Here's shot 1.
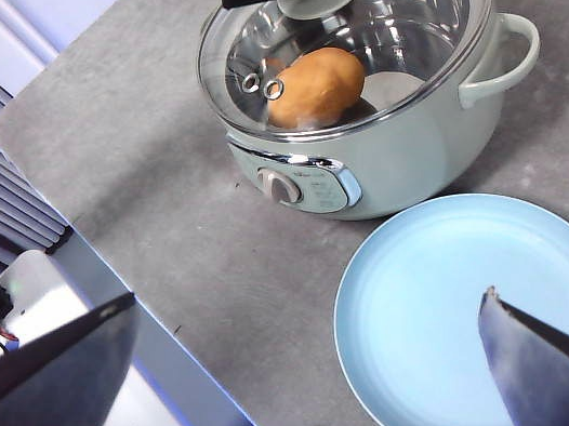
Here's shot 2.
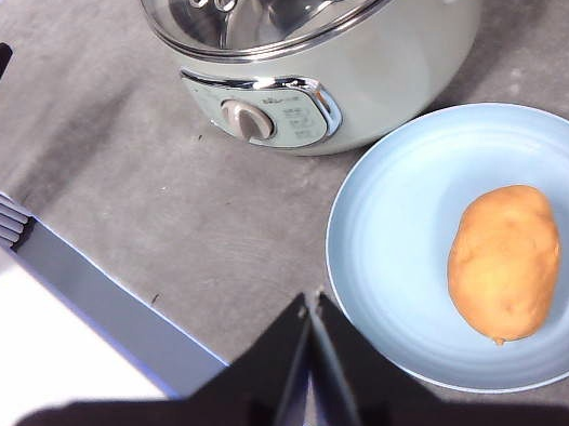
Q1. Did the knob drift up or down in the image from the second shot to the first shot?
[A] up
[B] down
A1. B

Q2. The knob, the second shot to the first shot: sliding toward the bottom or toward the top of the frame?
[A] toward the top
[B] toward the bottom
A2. B

